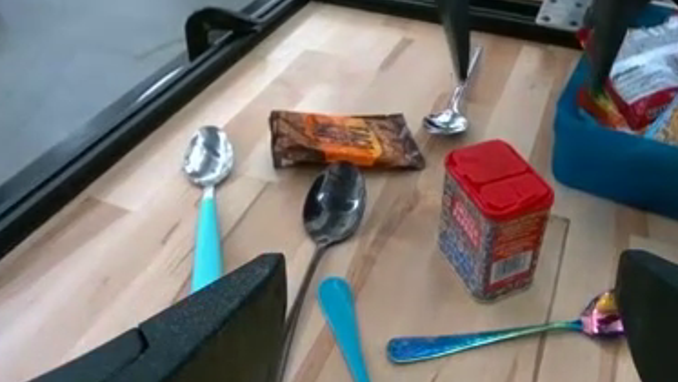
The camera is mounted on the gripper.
To slide the jar seen at (493, 224) toward the brown snack wrapper seen at (342, 137), which way should I push it, right or left, from the camera's view?
A. right B. left
Answer:
B
If this photo were mirrored horizontally, would the brown snack wrapper seen at (342, 137) appear to the left or right of the jar seen at (493, 224)?
A. left B. right
Answer:
B
Dragging both straight at the camera, does the jar seen at (493, 224) reach it after the brown snack wrapper seen at (342, 137)?
A. no B. yes
Answer:
A
